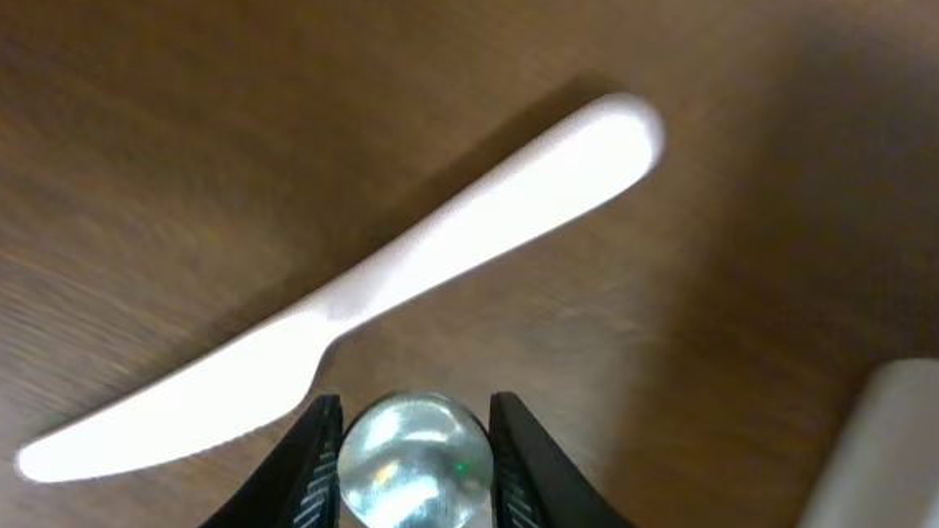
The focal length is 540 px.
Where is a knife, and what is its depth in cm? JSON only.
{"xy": [589, 157], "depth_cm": 13.2}
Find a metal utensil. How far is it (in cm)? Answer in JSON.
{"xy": [416, 452], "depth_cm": 9.0}
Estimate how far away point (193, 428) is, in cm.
13.7
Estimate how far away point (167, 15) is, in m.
0.129
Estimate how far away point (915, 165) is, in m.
0.140
